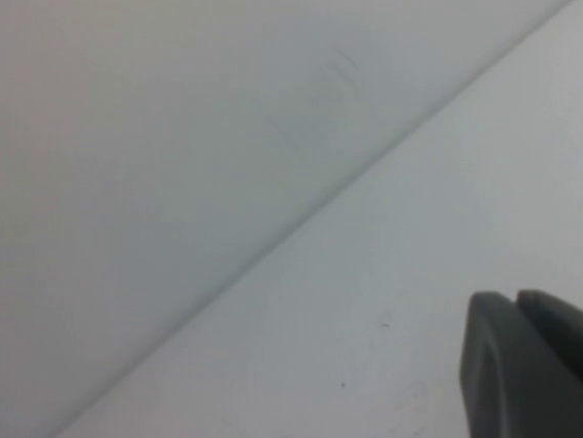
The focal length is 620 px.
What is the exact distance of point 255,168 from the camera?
25.00 inches

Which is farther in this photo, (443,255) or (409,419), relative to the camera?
(443,255)

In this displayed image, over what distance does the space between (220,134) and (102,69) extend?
12.4 centimetres

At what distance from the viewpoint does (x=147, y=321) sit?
0.667 metres

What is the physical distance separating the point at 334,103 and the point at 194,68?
0.482 ft

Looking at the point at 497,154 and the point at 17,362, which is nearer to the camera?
the point at 497,154

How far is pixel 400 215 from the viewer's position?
56.4cm

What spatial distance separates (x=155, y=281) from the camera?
65.0 centimetres

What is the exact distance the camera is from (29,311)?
2.041 feet

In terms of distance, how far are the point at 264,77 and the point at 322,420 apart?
32.8 centimetres

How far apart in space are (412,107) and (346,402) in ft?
1.147

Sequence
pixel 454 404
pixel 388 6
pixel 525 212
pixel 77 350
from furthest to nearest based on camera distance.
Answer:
pixel 77 350, pixel 388 6, pixel 525 212, pixel 454 404

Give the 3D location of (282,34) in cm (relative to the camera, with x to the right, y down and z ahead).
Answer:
(-0.9, -17.4, 58.9)

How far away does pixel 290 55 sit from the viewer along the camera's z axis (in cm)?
59.9

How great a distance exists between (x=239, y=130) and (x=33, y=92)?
0.190 metres

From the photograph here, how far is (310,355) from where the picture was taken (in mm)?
495

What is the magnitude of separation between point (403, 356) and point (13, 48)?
0.403 metres

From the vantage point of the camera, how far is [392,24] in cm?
61.9

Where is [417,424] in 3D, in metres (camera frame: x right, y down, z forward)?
(0.073, 0.119, 0.367)

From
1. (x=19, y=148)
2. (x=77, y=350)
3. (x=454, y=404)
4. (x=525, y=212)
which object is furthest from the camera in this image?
(x=77, y=350)

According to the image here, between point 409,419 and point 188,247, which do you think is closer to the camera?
point 409,419

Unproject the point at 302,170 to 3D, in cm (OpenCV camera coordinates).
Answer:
(1.2, -5.0, 65.2)

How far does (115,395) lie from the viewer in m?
0.711
